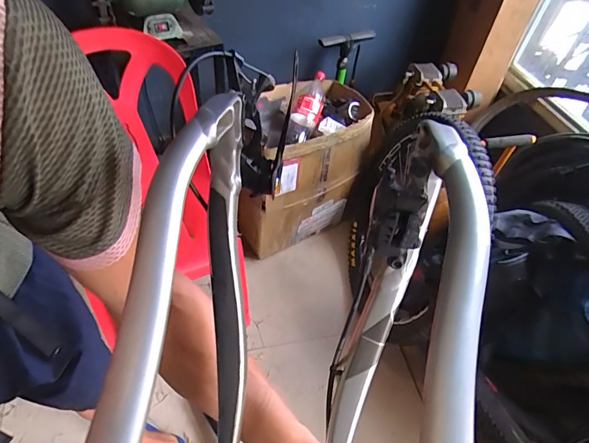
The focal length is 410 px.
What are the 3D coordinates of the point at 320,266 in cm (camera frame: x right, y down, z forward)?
(9.7, 16.7, 150.3)

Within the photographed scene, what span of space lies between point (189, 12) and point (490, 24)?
90.1 cm

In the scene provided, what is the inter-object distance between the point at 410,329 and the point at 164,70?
0.924 m

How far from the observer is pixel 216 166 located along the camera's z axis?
13.17 inches

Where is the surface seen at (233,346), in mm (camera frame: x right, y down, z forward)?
(-53, 109, 353)

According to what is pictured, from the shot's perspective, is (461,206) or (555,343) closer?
(461,206)

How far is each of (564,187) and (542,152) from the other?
141 mm

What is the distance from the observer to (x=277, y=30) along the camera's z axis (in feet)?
4.153

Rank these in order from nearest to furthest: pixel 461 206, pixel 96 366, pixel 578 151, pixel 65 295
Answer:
pixel 461 206
pixel 65 295
pixel 96 366
pixel 578 151

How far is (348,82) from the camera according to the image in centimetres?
147.4

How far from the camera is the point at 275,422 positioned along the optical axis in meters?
0.418

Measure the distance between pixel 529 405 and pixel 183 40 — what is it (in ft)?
4.128

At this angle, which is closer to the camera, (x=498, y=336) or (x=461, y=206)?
(x=461, y=206)

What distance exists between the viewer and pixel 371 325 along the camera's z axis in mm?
337

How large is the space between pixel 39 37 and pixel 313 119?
1.162m

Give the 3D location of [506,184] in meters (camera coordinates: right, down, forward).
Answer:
(0.626, -0.110, 1.204)

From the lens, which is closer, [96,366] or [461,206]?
[461,206]

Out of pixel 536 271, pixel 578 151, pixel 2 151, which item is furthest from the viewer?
pixel 578 151

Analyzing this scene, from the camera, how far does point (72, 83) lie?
0.224 metres

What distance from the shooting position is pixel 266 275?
148.7 cm

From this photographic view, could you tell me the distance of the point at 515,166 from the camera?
120.6cm

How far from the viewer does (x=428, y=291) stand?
113.8cm

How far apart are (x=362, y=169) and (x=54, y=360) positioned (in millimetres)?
1124
